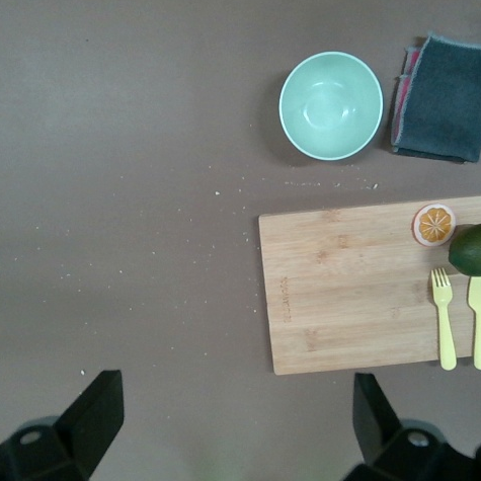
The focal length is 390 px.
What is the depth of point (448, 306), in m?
0.551
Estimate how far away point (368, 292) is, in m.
0.547
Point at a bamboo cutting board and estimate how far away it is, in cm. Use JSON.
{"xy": [382, 283], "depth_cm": 54.4}
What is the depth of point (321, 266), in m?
0.538
